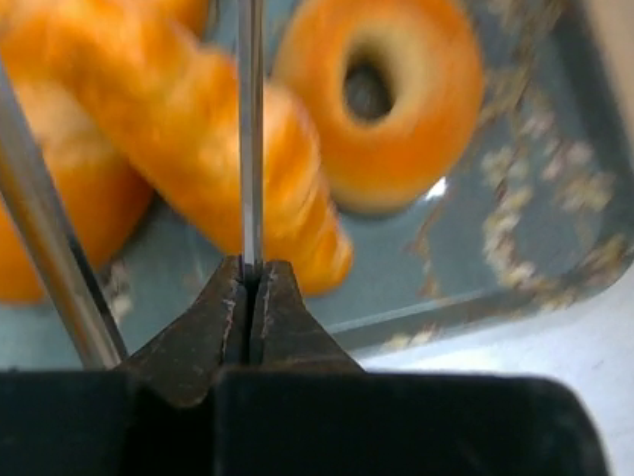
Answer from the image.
<question>Figure out whether pixel (537,143) or pixel (291,177) is nearer the camera.
A) pixel (537,143)
B) pixel (291,177)</question>
<answer>B)</answer>
<question>Is the camera closer to pixel (64,82) than to pixel (371,43)?
A) No
B) Yes</question>
<answer>B)</answer>
<question>Camera distance of pixel (616,181)?
A) 72.8 cm
B) 51.3 cm
C) 25.5 cm
D) 36.2 cm</question>
<answer>C)</answer>
